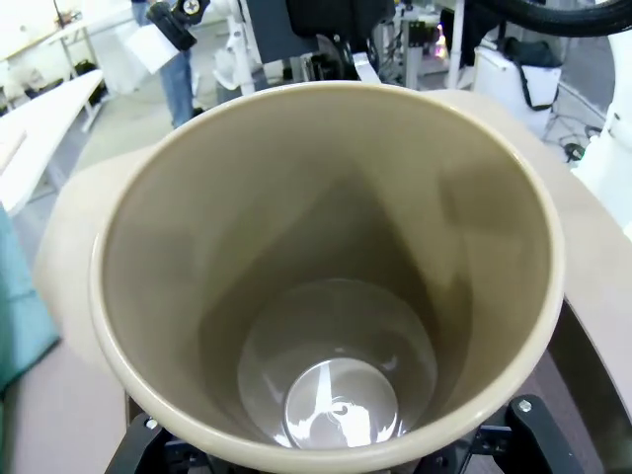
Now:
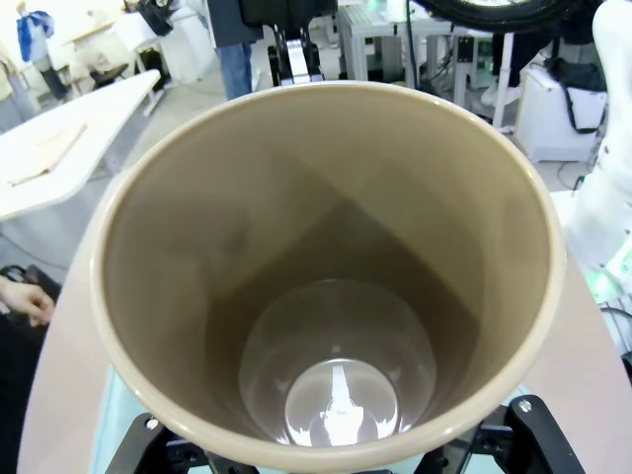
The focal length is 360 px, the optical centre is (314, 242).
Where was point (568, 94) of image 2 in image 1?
[522, 72]
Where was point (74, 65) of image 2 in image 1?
[8, 84]
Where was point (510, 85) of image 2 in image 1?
[461, 67]
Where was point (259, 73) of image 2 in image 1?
[198, 77]
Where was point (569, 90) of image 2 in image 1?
[523, 68]
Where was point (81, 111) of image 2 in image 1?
[19, 121]
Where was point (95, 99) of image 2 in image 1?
[33, 107]
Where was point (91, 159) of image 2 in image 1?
[33, 171]
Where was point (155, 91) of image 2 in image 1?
[92, 104]
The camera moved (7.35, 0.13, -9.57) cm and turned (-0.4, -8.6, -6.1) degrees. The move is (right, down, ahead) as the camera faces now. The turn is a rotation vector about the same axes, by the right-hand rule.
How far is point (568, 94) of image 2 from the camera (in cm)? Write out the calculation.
In image 1: (522, 72)
Lens distortion: too large to triangulate
Estimated depth ≈ 136.0 cm
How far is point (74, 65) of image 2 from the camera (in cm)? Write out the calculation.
In image 1: (8, 84)
Lens distortion: too large to triangulate
Estimated depth ≈ 238.6 cm
